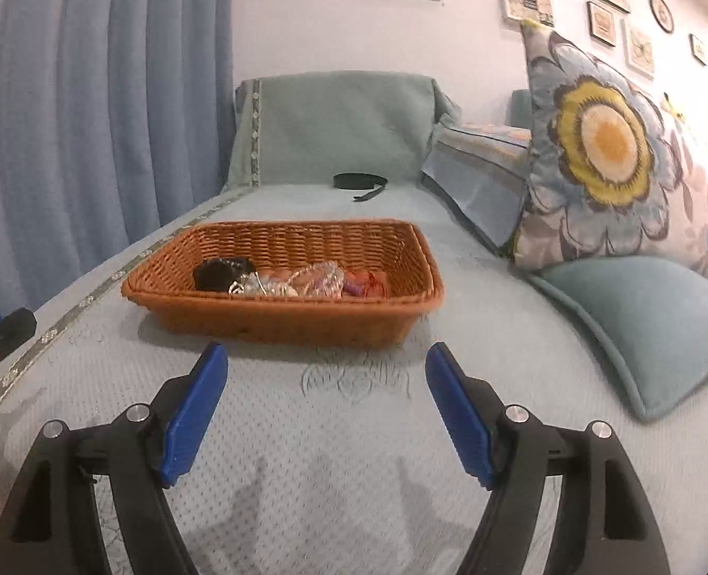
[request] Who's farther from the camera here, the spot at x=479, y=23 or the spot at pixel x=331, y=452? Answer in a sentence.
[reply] The spot at x=479, y=23 is further away.
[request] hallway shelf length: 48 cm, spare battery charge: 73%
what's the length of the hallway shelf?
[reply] 48 cm
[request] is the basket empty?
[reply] No, there are several small items inside it.
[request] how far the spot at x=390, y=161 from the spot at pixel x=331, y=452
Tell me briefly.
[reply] Somewhere around 108.6 centimeters.
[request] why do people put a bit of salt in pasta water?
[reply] It seasons the pasta as it cooks.
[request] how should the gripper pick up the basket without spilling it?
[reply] Grip the rim firmly, keep it level.
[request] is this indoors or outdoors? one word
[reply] Indoors
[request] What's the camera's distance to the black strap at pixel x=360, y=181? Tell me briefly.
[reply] Somewhere near 104.4 centimeters.
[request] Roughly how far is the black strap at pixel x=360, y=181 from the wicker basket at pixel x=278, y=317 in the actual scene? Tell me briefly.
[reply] Roughly 88.4 centimeters in a straight line.
